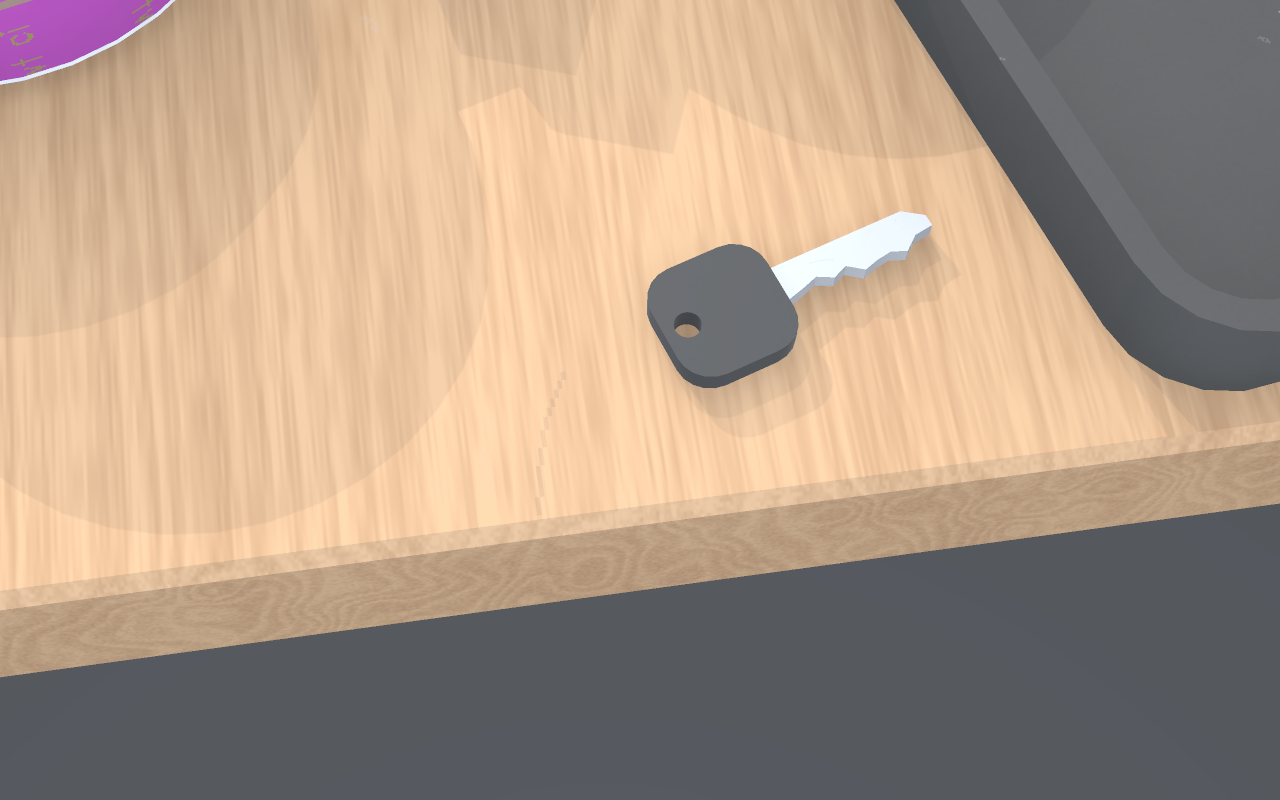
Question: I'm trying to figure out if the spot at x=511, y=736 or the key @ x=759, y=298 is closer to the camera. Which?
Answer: The key @ x=759, y=298

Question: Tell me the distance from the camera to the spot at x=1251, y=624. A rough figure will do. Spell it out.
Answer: One thousand ninety-six millimetres

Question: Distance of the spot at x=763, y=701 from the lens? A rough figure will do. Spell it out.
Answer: One thousand seventy-two millimetres

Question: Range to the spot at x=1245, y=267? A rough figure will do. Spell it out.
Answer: Two hundred eighty-three millimetres

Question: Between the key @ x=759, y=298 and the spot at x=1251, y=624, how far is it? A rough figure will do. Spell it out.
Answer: Eight hundred eighty-nine millimetres

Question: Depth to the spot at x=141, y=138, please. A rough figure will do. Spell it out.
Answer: Two hundred ninety-three millimetres

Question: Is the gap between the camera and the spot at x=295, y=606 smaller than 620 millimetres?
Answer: Yes

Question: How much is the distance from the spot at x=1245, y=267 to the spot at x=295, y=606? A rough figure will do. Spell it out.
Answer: One hundred forty-four millimetres

